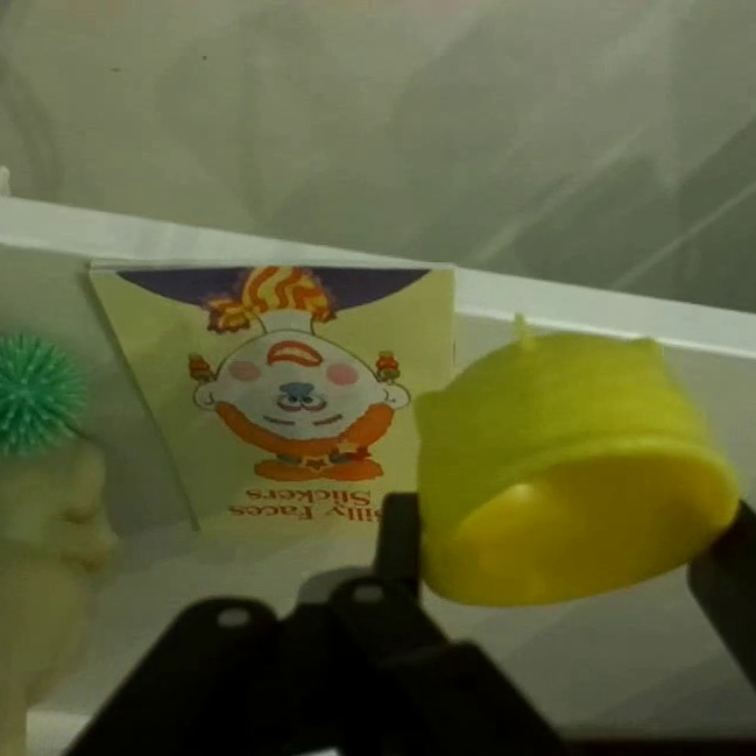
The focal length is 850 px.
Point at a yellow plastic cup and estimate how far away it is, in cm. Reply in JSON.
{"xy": [576, 475], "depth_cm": 13.6}
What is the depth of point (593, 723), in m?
0.54
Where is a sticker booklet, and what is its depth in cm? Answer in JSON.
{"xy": [281, 353], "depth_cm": 26.4}
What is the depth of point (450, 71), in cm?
50.3
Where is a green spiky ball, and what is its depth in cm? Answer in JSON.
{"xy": [16, 380], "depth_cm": 24.5}
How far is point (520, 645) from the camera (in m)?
0.45
